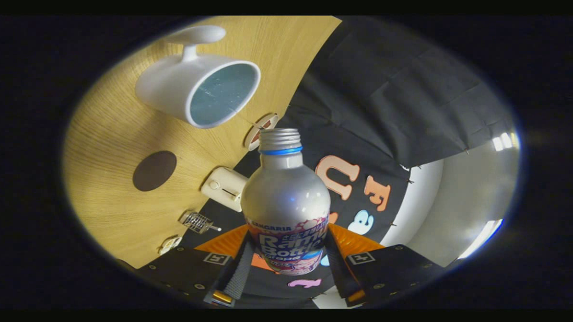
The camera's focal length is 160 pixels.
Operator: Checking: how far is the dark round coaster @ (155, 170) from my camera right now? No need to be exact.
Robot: ~8 inches
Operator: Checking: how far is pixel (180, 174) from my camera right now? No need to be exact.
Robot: ~12 inches
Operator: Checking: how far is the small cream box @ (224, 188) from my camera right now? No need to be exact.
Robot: ~19 inches
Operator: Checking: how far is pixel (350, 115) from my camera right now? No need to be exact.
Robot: ~32 inches
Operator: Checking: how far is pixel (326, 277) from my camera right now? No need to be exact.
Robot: ~28 inches
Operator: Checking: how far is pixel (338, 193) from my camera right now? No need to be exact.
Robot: ~36 inches
